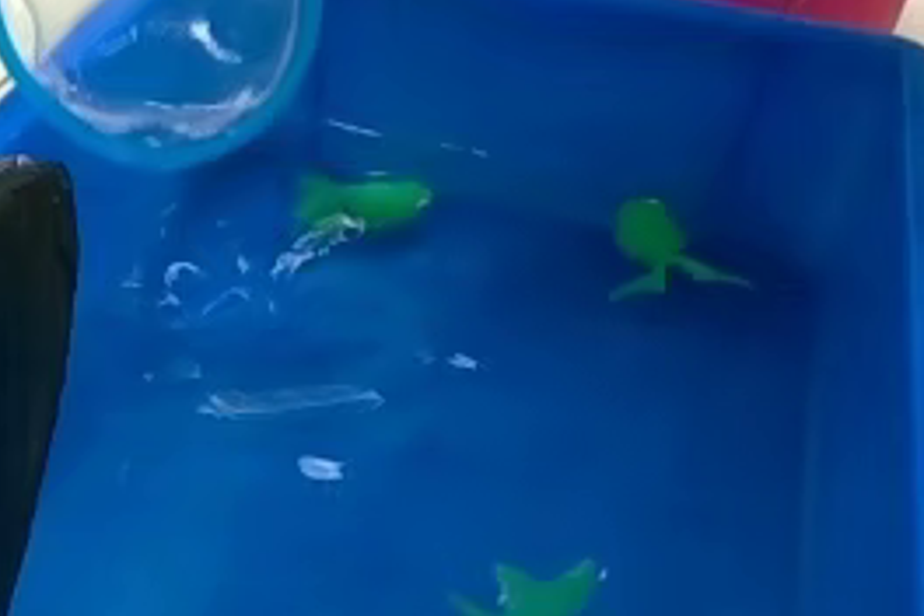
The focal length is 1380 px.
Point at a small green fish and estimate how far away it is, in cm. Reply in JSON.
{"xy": [376, 204], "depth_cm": 36.1}
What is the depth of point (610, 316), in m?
0.341
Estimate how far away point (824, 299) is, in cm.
33.6
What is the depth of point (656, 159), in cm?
35.0
